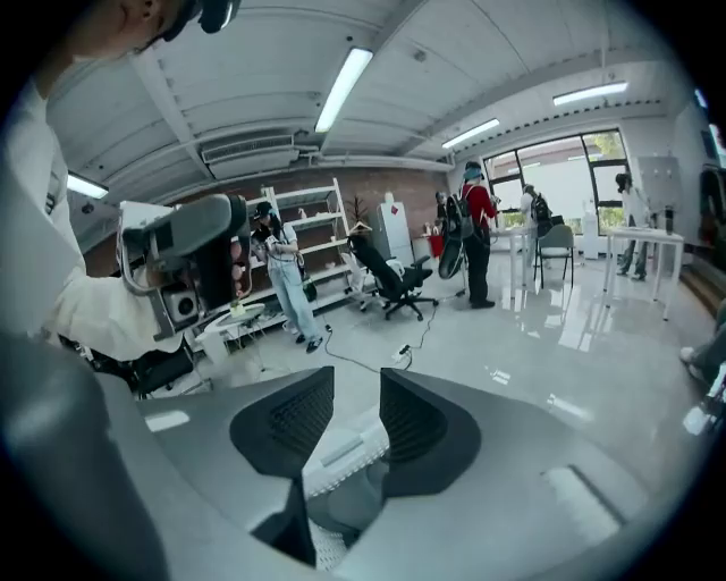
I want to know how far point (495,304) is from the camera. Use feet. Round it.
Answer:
5 feet
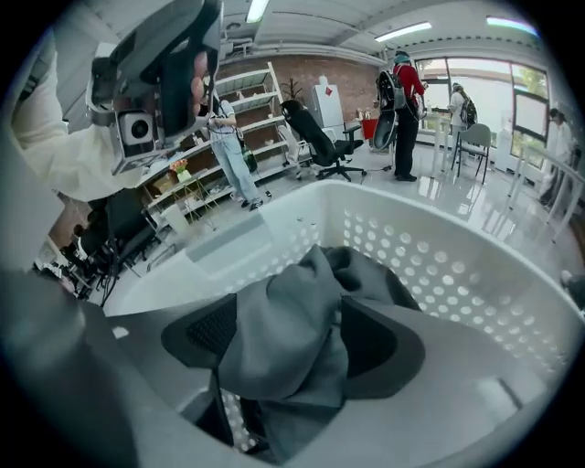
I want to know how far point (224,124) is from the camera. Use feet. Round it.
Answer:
4 feet
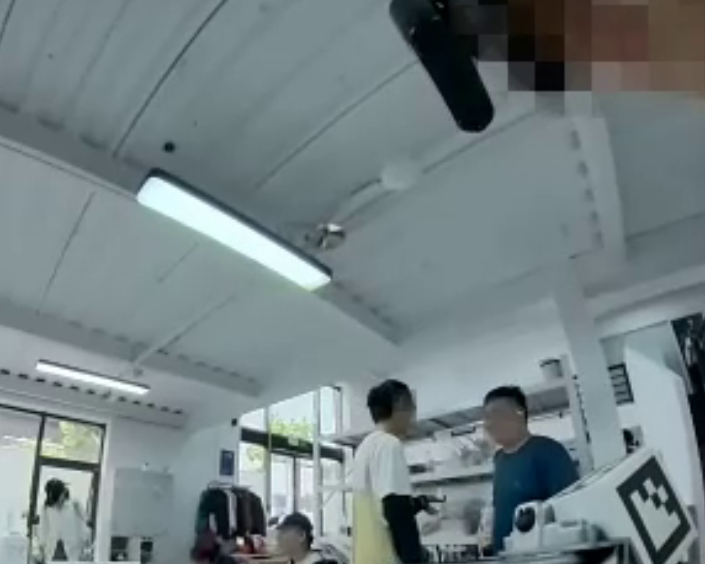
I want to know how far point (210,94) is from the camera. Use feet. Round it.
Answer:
6 feet
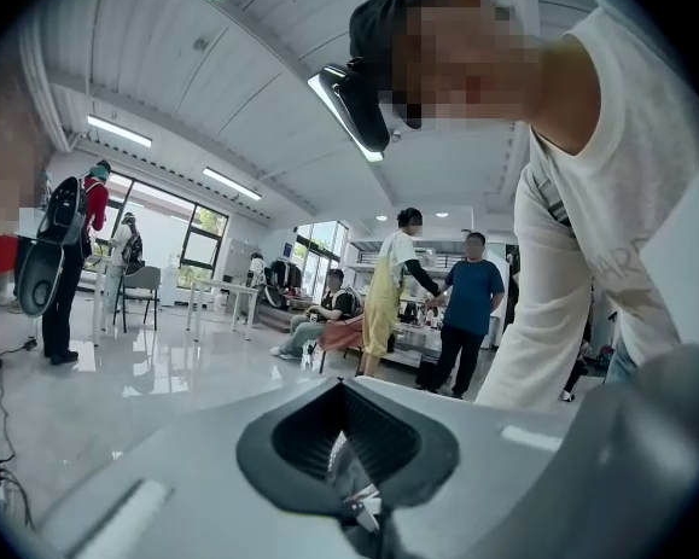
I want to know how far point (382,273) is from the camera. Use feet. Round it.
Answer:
5 feet
